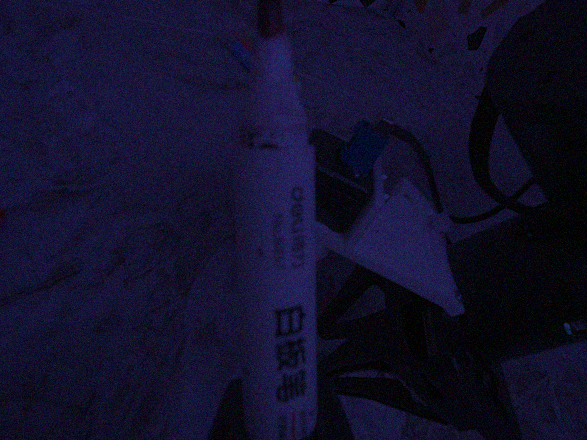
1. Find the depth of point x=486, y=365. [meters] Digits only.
0.173
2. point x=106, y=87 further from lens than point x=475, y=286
yes
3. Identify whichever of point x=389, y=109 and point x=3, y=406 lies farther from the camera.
point x=389, y=109
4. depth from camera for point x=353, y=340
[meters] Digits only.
0.193
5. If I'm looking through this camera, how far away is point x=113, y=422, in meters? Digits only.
0.200
